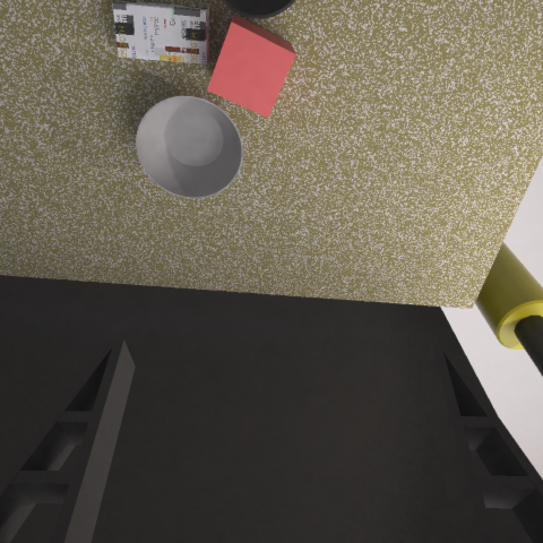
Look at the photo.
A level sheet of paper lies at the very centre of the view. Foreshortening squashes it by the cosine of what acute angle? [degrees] 35
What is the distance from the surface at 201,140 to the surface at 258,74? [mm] 108
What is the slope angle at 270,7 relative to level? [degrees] 57
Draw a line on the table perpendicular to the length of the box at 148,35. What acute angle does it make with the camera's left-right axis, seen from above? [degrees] 83
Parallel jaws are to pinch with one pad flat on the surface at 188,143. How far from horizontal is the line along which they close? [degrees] 90
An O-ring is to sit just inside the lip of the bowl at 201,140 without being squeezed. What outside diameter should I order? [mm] 98
